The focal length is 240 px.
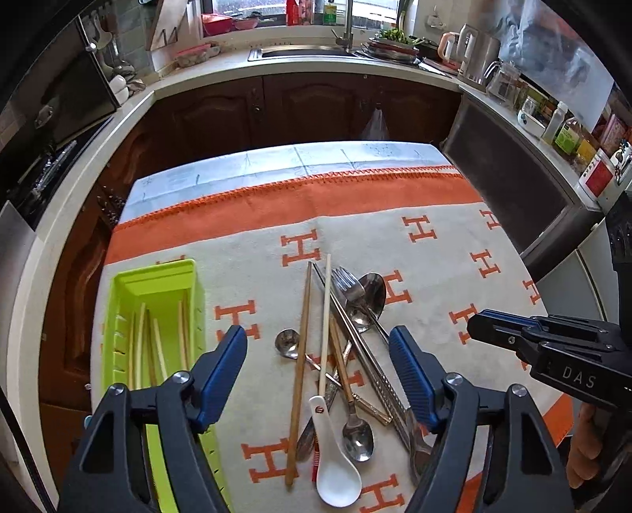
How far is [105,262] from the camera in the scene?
0.273 meters

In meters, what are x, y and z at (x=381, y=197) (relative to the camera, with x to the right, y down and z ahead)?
(0.103, -0.108, 0.350)

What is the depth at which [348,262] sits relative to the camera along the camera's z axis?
0.942 feet

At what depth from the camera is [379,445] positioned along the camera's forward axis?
0.597 feet

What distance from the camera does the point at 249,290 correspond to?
10.38 inches

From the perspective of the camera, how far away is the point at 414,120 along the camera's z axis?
2.484 feet

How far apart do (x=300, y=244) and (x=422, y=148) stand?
0.386 metres

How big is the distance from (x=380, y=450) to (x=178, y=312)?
0.843ft

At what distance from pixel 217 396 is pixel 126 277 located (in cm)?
23.6

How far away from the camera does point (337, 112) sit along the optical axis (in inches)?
27.82

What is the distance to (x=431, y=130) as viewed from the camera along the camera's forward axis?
2.616 ft

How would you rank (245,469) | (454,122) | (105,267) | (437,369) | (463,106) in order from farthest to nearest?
(454,122) > (463,106) > (105,267) > (245,469) > (437,369)

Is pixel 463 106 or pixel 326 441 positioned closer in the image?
pixel 326 441

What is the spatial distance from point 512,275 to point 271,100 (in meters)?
0.781

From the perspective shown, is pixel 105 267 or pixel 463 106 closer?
pixel 105 267

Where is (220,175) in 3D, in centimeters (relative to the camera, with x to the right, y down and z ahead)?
(-16.2, -16.0, 37.4)

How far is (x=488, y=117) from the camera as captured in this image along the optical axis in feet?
1.790

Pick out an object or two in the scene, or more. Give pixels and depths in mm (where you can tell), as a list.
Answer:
- pale chopstick (326, 316): 239 mm
- lime-green tray (158, 276): 233 mm
- fork (347, 286): 255 mm
- dark appliance (514, 186): 544 mm
- sink (304, 51)
- white ceramic spoon (336, 470): 167 mm
